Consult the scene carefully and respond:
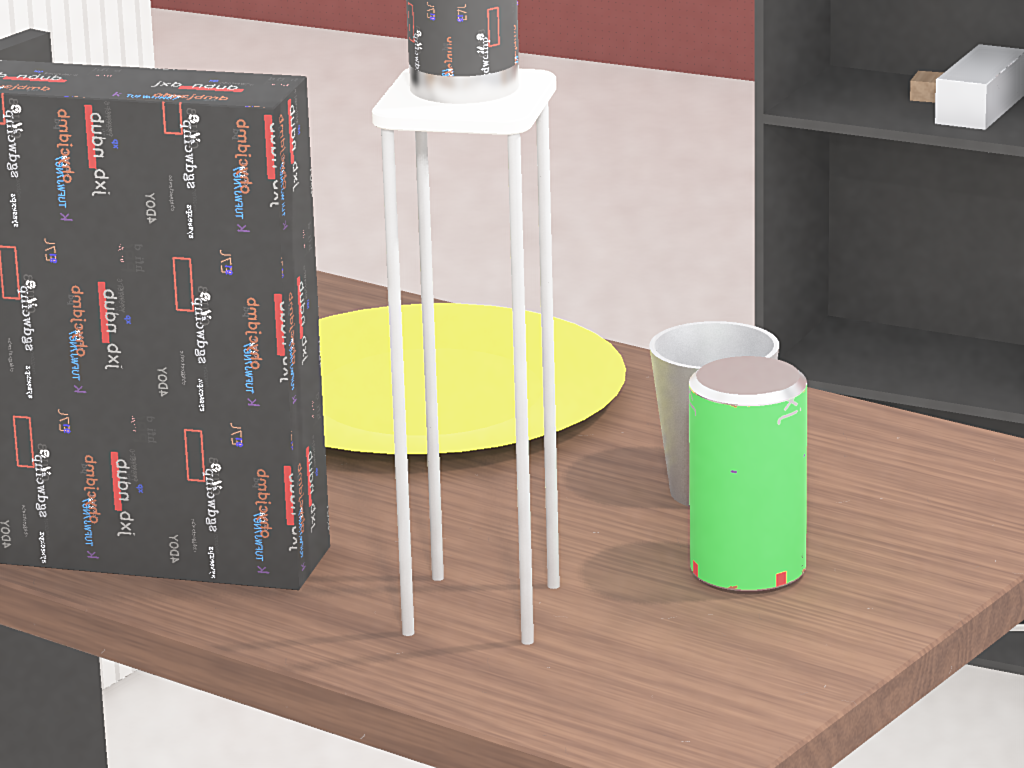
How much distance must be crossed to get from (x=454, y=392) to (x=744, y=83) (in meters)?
3.10

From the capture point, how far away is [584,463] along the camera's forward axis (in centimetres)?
218.4

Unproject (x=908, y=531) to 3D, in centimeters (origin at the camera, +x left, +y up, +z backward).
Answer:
(-23.2, -8.6, -208.0)

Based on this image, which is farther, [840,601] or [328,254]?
[328,254]

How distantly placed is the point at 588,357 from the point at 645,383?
42mm

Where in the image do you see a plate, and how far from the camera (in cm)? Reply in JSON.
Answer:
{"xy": [459, 377], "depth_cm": 230.9}

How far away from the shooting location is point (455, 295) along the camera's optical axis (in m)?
4.53

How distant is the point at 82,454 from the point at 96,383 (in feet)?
0.15

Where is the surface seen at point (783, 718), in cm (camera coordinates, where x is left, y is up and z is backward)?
(-14.3, -17.6, -186.7)

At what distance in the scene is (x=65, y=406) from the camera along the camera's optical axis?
201.9cm

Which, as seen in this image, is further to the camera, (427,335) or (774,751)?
(427,335)

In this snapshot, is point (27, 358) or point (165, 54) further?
point (165, 54)

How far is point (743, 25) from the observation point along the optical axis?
17.432ft

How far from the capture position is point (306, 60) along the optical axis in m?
5.50

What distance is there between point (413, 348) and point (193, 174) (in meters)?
0.44

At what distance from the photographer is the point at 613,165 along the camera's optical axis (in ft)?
16.38

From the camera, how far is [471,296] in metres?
4.53

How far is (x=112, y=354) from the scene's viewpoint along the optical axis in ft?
6.56
